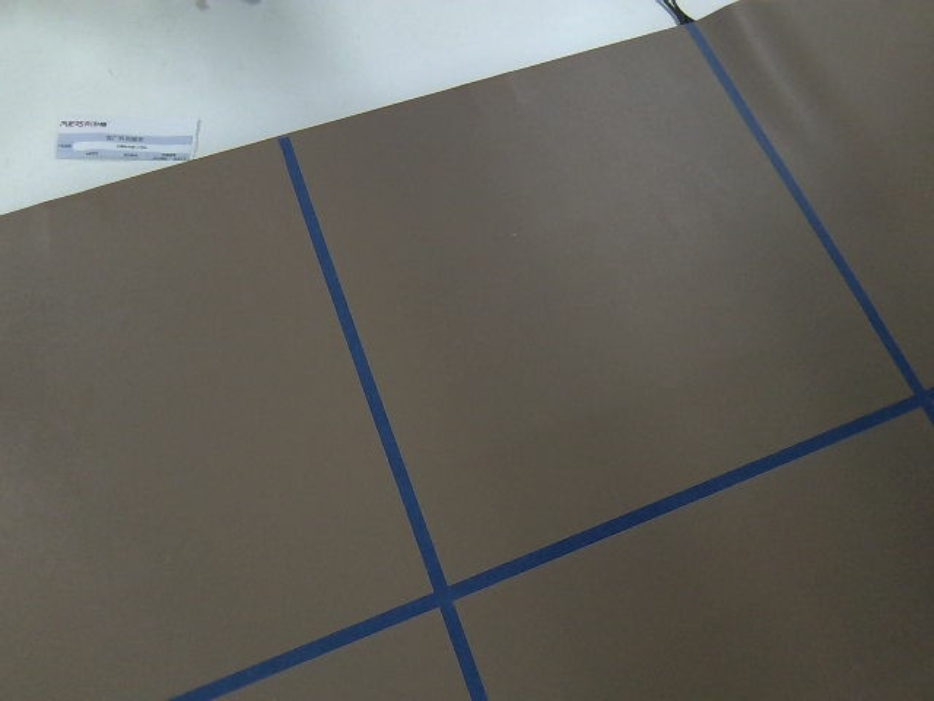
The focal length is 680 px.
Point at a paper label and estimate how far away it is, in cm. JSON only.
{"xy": [118, 139], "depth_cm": 69.3}
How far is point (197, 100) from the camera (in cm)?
71.4
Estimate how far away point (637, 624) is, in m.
0.47
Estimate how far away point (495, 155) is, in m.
0.59
